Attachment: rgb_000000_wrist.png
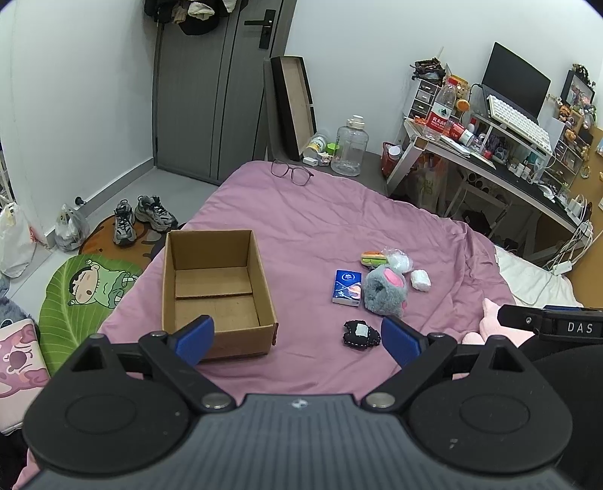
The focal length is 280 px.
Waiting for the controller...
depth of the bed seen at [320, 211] 74.4 cm.
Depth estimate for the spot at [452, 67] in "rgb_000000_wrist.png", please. 90.2 cm.
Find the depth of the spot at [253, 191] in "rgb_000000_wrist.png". 74.7 cm.
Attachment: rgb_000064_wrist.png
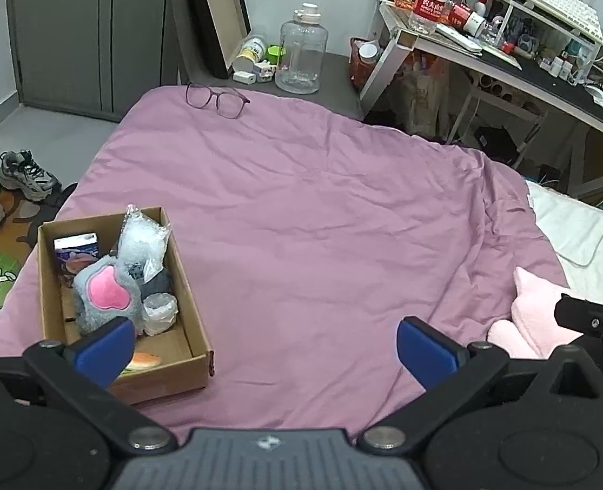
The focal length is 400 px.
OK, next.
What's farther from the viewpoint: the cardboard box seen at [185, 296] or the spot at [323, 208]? The spot at [323, 208].
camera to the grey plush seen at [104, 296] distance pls 37.8 cm.
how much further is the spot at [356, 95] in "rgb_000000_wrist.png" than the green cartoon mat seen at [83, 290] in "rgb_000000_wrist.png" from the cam 25.6 cm.
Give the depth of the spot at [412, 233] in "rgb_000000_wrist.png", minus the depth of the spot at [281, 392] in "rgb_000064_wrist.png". 31.6 cm.
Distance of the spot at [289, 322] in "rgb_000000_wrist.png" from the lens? 48.0 cm.
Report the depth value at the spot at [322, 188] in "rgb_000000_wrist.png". 82.6 cm.
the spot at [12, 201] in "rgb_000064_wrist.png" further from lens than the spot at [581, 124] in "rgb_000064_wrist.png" No.
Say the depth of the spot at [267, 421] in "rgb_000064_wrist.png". 40.8 cm.
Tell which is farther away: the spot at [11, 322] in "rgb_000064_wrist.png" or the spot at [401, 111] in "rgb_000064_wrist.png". The spot at [401, 111] in "rgb_000064_wrist.png".
